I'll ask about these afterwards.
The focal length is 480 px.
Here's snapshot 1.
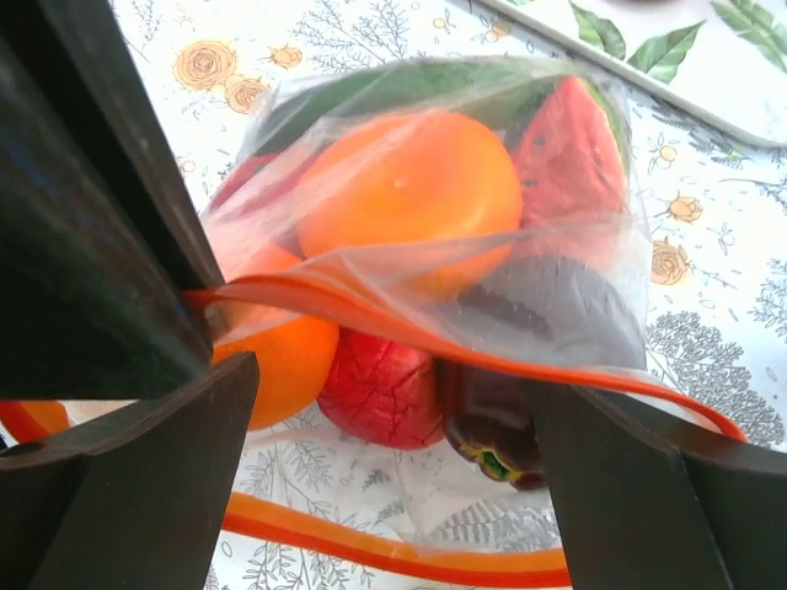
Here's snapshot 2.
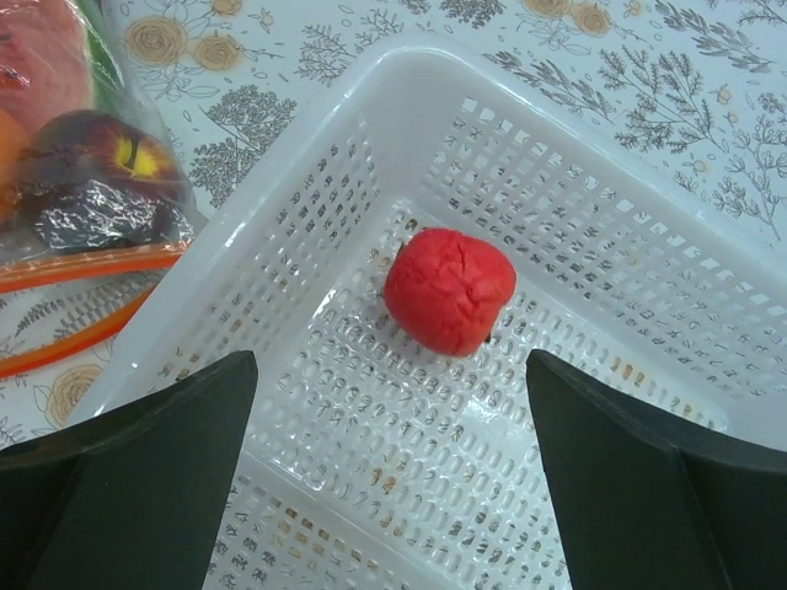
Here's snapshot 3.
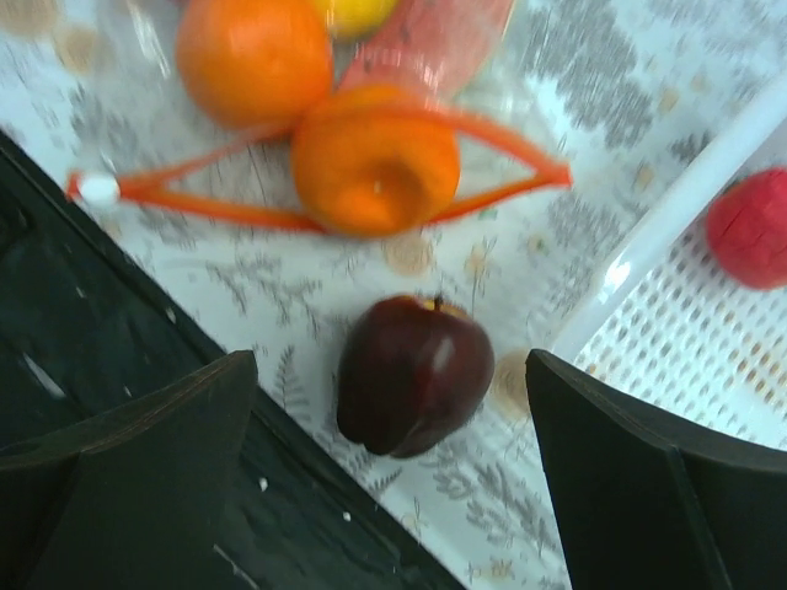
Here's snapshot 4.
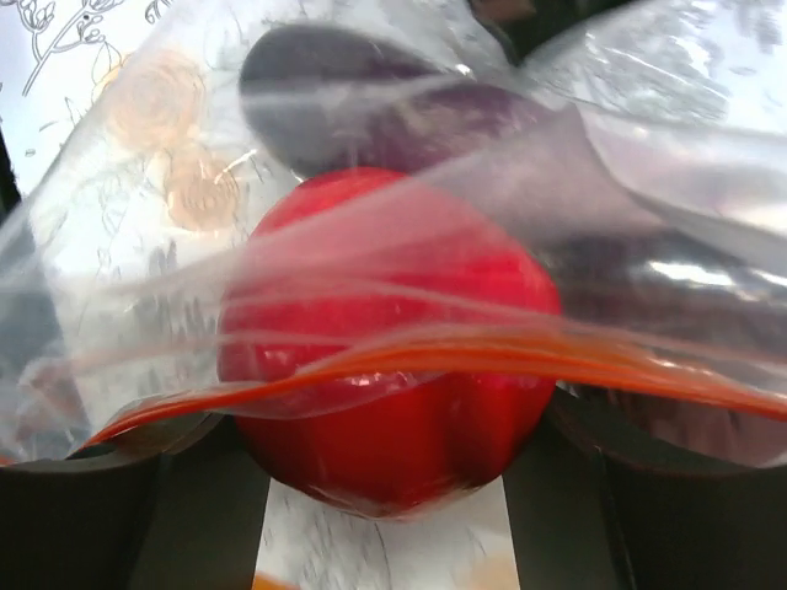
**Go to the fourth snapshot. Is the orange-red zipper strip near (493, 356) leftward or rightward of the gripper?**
Right.

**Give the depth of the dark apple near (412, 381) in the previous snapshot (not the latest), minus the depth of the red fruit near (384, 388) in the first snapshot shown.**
36 millimetres.

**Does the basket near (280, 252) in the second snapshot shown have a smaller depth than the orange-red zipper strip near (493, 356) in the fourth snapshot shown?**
No.

